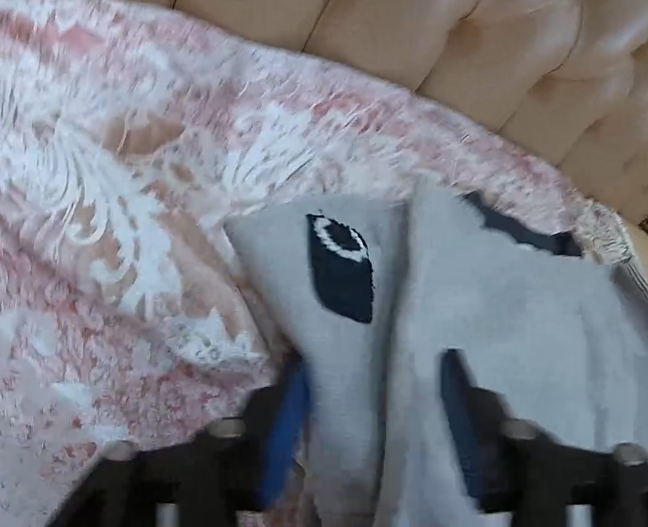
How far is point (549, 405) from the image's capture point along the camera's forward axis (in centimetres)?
15.0

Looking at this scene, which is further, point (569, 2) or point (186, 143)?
point (569, 2)

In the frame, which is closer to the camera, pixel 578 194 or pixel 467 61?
pixel 467 61

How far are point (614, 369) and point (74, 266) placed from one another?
0.971 feet

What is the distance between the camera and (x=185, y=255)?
0.144 m

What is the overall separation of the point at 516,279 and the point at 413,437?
0.113 metres

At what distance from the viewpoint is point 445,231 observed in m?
0.179

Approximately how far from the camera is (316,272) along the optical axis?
0.475 ft

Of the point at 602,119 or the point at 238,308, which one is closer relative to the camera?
the point at 238,308

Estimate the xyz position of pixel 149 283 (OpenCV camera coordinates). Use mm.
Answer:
(-68, 8, 135)

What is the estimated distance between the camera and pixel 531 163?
14.83 inches

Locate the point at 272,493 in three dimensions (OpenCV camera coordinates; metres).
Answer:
(-0.013, 0.049, 0.070)

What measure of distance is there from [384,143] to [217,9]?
185 mm

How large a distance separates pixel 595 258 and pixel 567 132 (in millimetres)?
188

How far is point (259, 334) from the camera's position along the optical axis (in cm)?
13.7

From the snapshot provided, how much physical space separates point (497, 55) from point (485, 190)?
16.6 cm

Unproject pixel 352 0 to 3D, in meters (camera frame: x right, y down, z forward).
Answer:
(0.016, -0.219, 0.258)

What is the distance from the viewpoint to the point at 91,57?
153mm

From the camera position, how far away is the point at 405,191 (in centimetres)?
22.1

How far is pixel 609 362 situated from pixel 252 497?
23.2cm

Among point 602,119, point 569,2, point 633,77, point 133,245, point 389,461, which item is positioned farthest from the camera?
point 602,119

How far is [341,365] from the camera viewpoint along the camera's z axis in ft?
0.417

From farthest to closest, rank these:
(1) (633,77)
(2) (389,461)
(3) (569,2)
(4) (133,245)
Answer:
(1) (633,77) → (3) (569,2) → (4) (133,245) → (2) (389,461)
